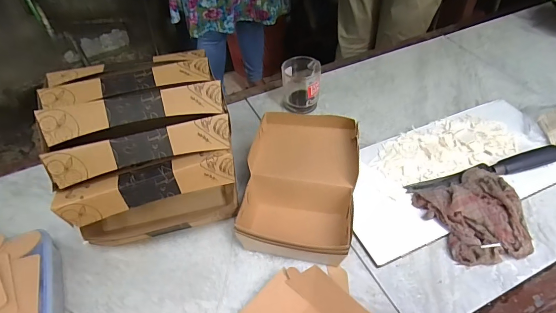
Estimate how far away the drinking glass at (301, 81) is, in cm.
66.5
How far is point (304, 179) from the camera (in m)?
0.455
